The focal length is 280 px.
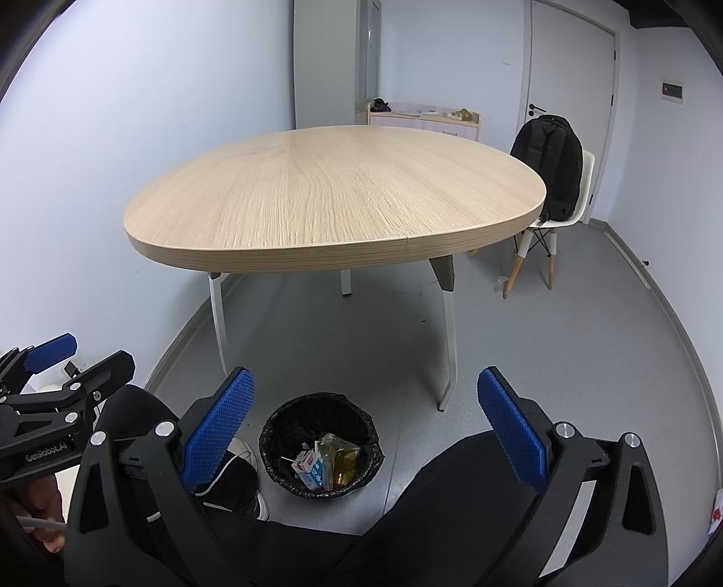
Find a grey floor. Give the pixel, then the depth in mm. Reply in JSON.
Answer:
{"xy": [564, 342], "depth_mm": 1029}

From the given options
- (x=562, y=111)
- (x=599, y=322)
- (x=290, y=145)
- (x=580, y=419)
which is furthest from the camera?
(x=562, y=111)

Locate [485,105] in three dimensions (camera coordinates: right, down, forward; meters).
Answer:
(0.961, -1.559, 1.757)

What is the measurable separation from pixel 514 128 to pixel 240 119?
2.08 metres

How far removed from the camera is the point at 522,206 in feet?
0.91

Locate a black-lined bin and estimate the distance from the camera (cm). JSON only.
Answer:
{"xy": [322, 444], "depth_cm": 67.7}

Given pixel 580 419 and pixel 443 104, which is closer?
pixel 580 419

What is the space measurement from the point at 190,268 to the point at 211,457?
198mm

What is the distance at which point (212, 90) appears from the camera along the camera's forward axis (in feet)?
2.58

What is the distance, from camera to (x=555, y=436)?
6.3cm

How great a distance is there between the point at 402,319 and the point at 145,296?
1.03 meters

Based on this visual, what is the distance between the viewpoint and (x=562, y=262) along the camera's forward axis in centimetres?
153.4

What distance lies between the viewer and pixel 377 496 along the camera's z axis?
62.5 centimetres

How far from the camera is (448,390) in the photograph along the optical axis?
0.74 meters

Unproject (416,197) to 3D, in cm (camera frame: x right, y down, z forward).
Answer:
(4.9, -9.9, 27.0)

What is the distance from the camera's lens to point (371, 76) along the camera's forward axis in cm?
153.8

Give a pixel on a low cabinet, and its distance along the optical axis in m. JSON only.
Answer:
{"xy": [422, 118], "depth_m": 1.615}

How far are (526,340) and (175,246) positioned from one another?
4.029 feet

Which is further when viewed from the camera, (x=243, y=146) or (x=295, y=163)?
(x=243, y=146)

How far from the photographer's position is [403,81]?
178.1 cm

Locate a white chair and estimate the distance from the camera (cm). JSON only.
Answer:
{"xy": [586, 187], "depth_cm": 92.8}

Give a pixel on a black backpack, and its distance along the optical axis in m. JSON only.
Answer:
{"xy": [551, 166], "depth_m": 0.857}
